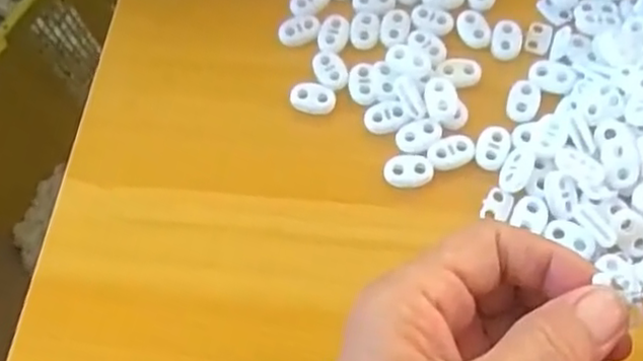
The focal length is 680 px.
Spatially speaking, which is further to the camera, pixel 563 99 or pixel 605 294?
pixel 563 99

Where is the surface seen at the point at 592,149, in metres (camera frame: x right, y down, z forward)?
(0.124, -0.014, 0.311)

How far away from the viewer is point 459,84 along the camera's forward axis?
340 mm

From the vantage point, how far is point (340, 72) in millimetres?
344

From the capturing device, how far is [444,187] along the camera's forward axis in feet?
1.049

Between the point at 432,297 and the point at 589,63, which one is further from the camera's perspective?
the point at 589,63

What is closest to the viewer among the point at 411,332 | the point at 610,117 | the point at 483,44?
the point at 411,332

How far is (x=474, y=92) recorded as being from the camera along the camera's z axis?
337 mm

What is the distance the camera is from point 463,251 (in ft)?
0.712

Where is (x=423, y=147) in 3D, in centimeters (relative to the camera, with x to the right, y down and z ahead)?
(4.9, -1.6, 32.7)

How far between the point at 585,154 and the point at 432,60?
8.7 cm

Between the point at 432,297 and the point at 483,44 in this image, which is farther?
the point at 483,44

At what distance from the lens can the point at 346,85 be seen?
0.342 meters

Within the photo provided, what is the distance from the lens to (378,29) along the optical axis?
35.3 cm

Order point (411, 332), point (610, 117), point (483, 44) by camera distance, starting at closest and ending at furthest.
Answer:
1. point (411, 332)
2. point (610, 117)
3. point (483, 44)

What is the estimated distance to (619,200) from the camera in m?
0.307

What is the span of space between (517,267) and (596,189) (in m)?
0.109

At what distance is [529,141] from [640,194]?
0.175 feet

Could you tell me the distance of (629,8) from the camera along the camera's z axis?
344 mm

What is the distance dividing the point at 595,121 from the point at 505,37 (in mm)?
65

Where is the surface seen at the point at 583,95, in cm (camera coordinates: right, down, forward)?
(12.4, -4.0, 32.4)

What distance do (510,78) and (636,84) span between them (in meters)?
0.057

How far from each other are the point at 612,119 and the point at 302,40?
155 mm
